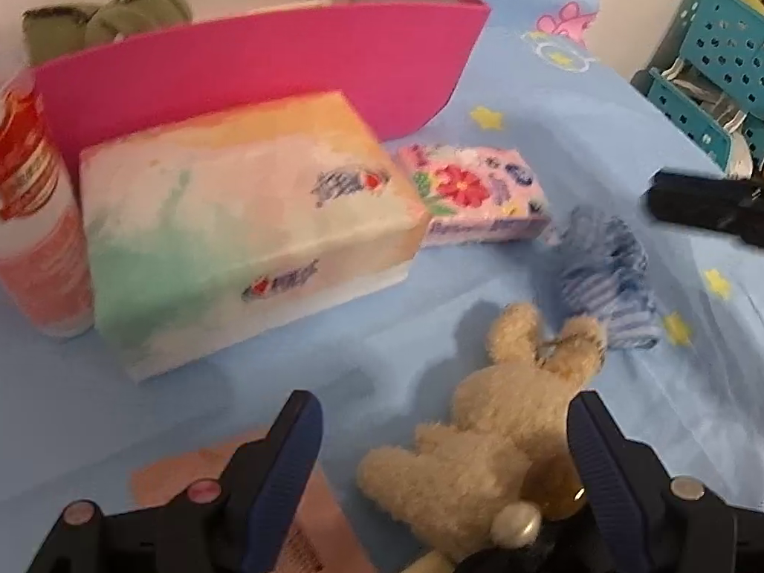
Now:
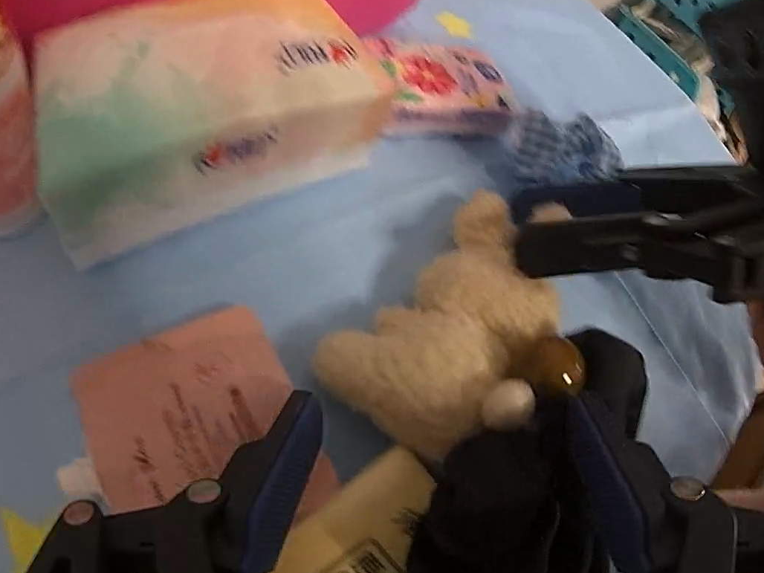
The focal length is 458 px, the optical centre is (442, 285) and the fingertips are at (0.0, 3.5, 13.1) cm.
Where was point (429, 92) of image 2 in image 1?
[463, 204]
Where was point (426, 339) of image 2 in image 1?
[459, 462]
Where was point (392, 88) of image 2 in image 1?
[425, 210]
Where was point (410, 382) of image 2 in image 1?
[444, 502]
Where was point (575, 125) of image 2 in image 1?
[607, 226]
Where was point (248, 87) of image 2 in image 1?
[286, 221]
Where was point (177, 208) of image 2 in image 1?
[227, 329]
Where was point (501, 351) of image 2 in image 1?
[526, 466]
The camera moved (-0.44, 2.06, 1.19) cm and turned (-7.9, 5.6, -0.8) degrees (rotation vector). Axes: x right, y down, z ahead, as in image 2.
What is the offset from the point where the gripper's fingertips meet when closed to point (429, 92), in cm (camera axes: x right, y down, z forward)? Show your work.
Same point in image 1: (463, 204)
Lens distortion: too large to triangulate
Depth by eye: about 19.7 cm
Right of the camera: about -0.6 cm
Down from the camera: about -8.8 cm
From the fingertips = (right, down, depth) - fingertips = (-0.6, -8.8, 19.7) - (0.0, 3.5, 13.1) = (-0.6, -12.3, 6.6) cm
Would the fingertips close on that exact spot? no
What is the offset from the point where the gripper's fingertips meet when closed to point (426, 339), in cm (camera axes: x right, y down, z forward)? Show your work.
Same point in image 1: (459, 462)
Lens distortion: too large to triangulate
Depth by eye: about 13.3 cm
Right of the camera = (x - centre x) * depth / focal length = (426 - 442) * 13.3 / 458 = -0.5 cm
Down from the camera = (y - centre y) * depth / focal length = (339 - 285) * 13.3 / 458 = 1.6 cm
From the fingertips = (right, down, depth) - fingertips = (-0.5, 1.6, 13.3) - (0.0, 3.5, 13.1) = (-0.5, -1.9, 0.2) cm
Would the fingertips close on that exact spot? maybe
